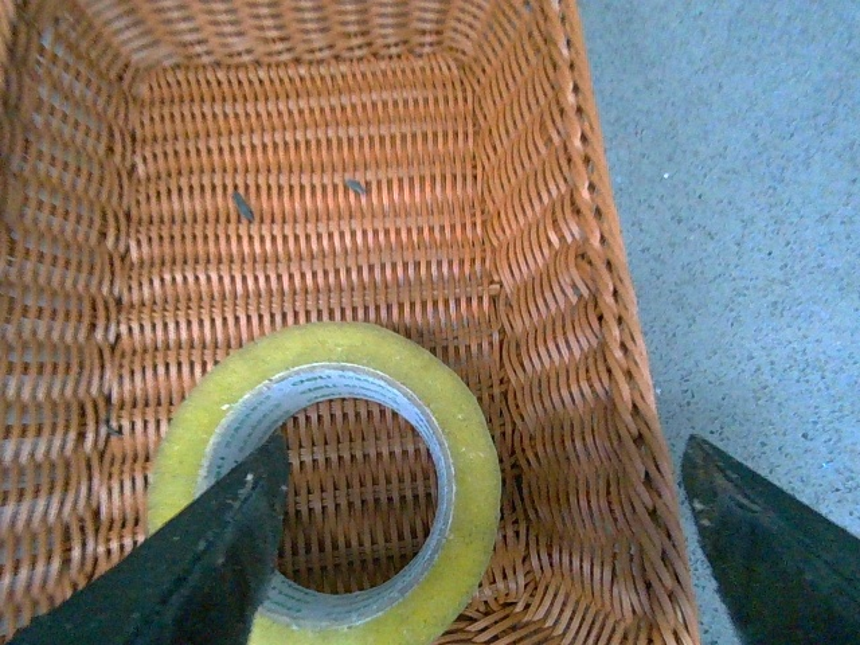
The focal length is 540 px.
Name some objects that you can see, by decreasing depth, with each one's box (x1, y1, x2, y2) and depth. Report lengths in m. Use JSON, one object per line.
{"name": "brown wicker basket", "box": [0, 0, 699, 644], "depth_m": 0.243}
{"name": "yellow tape roll", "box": [148, 322, 500, 645], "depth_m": 0.168}

